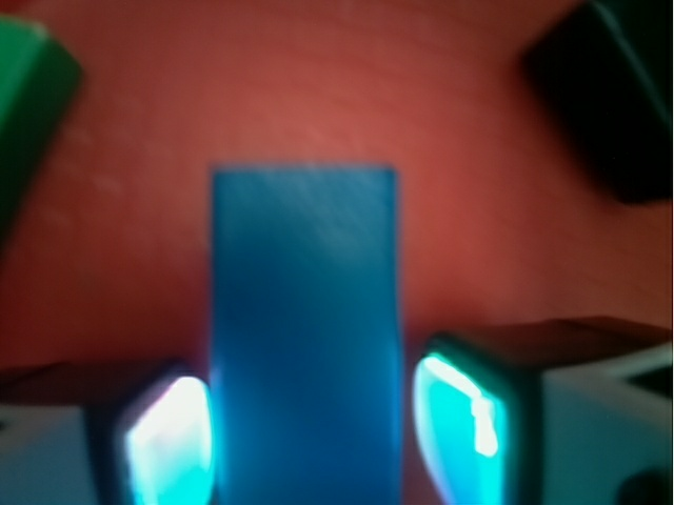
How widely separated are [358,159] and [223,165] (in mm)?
25

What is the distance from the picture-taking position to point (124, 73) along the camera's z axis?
0.196 feet

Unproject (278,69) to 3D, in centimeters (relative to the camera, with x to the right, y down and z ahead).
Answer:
(-0.8, -3.5, 6.4)

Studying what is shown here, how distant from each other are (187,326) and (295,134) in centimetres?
4.1

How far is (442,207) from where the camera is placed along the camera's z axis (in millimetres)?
70

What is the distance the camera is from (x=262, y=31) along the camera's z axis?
0.063 m

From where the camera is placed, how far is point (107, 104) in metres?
0.060

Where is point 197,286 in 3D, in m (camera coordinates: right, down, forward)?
(-0.023, 0.005, 0.064)

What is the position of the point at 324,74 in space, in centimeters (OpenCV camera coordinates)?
(0.1, -3.5, 6.5)

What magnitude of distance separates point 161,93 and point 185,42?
1.1 centimetres

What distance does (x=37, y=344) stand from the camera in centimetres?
6.0

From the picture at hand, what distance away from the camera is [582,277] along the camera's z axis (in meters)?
0.076

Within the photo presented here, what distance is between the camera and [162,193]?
0.062 meters

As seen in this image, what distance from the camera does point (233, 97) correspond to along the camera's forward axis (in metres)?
0.063

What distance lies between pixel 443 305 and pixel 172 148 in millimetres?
61

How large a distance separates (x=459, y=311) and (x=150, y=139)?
6.9 cm

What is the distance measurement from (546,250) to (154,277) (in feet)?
0.264

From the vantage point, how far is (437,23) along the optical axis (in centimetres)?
6.8
